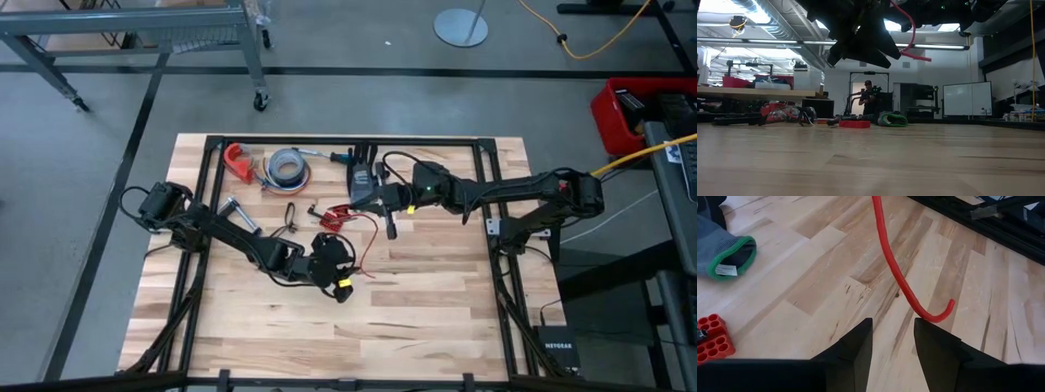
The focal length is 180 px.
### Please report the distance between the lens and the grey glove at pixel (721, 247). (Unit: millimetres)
The grey glove at pixel (721, 247) sits about 221 mm away.

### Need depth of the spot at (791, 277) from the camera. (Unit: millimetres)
It's 245 mm away.

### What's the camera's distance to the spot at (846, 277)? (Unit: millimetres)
It's 265 mm away.

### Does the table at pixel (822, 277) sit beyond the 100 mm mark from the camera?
yes

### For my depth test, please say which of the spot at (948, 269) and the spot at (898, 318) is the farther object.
That's the spot at (948, 269).

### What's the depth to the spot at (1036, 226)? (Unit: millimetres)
That's 444 mm.

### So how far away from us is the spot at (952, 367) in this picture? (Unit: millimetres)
The depth is 60 mm.

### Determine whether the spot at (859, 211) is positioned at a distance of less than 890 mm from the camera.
yes

